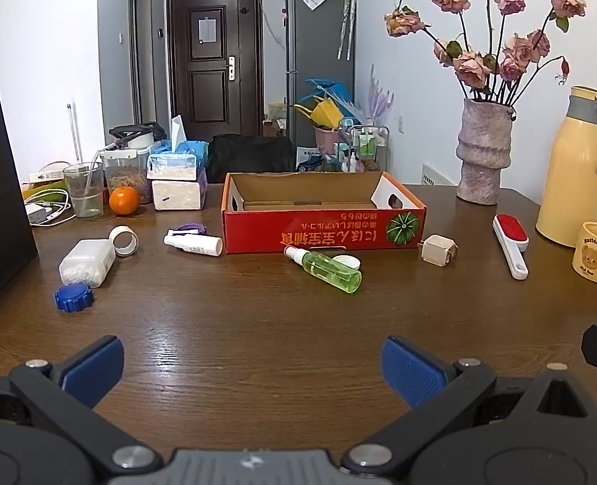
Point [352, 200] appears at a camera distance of 86.4 cm.
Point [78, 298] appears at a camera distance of 46.8 cm.
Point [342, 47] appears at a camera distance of 311.5 cm.
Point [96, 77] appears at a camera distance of 257.4 cm.
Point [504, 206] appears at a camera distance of 90.1 cm.
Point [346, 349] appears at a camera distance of 43.4 cm.
